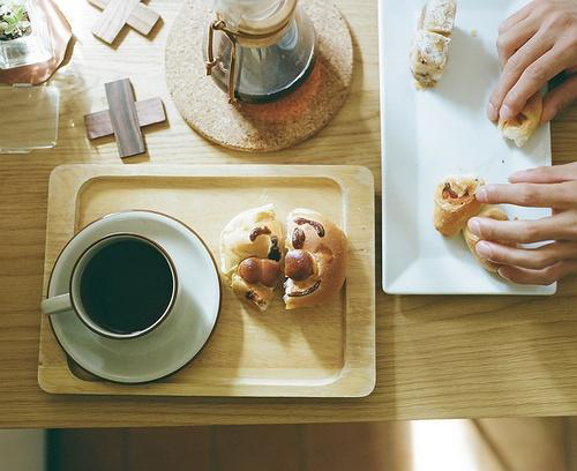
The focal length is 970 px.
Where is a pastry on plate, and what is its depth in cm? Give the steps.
Location: (253, 255)
Edges: (252, 306), (254, 208)
Span in pixels = √((254 − 252)² + (306 − 208)²) = 98 px
Physical span ≈ 8.3 cm
Depth = focal length × physical span ÷ span in pixels = 970 × 8.3 ÷ 98 = 82.2 cm
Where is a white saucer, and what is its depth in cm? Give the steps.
Location: (171, 331)
Edges: (97, 375), (189, 230)
Span in pixels = √((189 − 97)² + (375 − 230)²) = 172 px
Physical span ≈ 14.5 cm
Depth = focal length × physical span ÷ span in pixels = 970 × 14.5 ÷ 172 = 81.8 cm
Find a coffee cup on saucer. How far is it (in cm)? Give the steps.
Location: (120, 286)
Edges: (42, 309), (175, 270)
Span in pixels = √((175 − 42)² + (309 − 270)²) = 139 px
Physical span ≈ 11.2 cm
Depth = focal length × physical span ÷ span in pixels = 970 × 11.2 ÷ 139 = 78.2 cm
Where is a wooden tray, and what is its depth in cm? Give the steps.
Location: (239, 329)
Edges: (47, 216), (373, 324)
Span in pixels = √((373 − 47)² + (324 − 216)²) = 343 px
Physical span ≈ 29.8 cm
Depth = focal length × physical span ÷ span in pixels = 970 × 29.8 ÷ 343 = 84.3 cm
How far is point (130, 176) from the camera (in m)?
0.860
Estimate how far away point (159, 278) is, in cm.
78.4
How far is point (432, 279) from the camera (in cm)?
84.9
